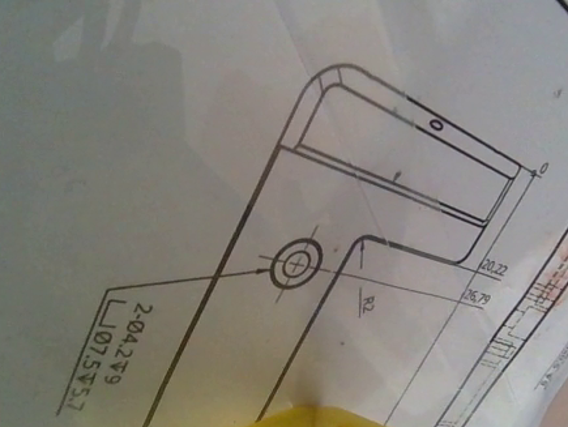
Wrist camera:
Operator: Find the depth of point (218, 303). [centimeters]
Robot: Estimated at 6.8 cm.
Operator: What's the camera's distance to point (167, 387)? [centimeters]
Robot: Around 7.0 cm.
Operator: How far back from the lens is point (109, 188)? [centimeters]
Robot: That's 5.5 cm.
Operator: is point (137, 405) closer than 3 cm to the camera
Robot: no
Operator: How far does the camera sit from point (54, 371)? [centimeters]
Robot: Depth: 6.1 cm.
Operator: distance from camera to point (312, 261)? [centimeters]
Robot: It's 7.2 cm away.
